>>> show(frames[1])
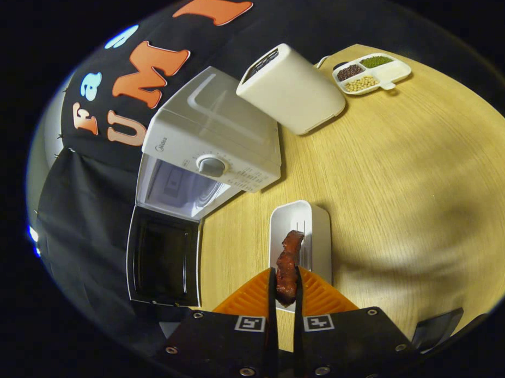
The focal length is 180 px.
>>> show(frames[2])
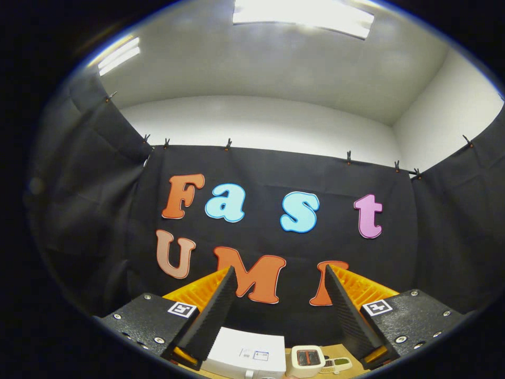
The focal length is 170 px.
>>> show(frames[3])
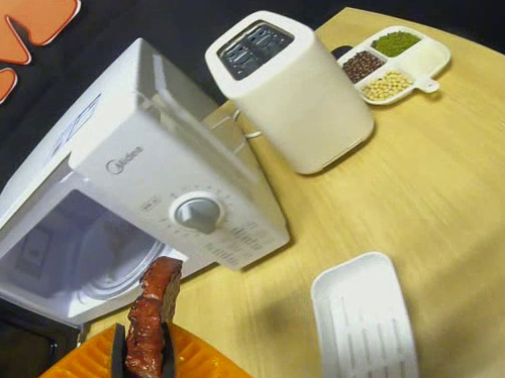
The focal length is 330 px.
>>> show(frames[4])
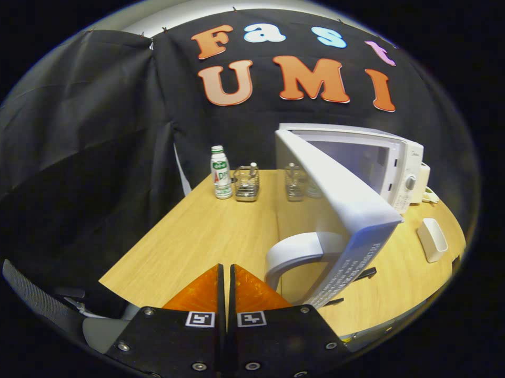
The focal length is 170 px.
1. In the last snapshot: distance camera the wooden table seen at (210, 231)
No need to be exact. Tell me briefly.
Close to 399 millimeters.
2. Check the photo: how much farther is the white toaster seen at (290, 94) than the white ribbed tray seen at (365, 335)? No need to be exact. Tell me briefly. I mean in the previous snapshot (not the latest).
Looks like 62 millimeters.
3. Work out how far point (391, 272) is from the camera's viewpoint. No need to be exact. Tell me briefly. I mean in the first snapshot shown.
It's about 133 millimeters away.
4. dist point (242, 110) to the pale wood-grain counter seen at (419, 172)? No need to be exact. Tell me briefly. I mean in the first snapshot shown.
319 millimeters
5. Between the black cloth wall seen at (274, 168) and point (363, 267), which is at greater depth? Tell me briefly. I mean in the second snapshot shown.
The black cloth wall seen at (274, 168) lies farther out.
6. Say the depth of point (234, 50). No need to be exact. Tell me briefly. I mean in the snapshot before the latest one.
I'd estimate 413 millimeters.
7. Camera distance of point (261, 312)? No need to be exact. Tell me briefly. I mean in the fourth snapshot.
About 65 millimeters from the camera.
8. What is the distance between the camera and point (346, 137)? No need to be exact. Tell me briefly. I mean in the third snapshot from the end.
1903 millimeters.
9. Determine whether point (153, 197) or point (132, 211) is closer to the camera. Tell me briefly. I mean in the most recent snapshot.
Point (132, 211) is nearer.
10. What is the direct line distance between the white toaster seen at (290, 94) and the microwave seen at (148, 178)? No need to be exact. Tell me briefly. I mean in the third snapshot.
169 millimeters or so.
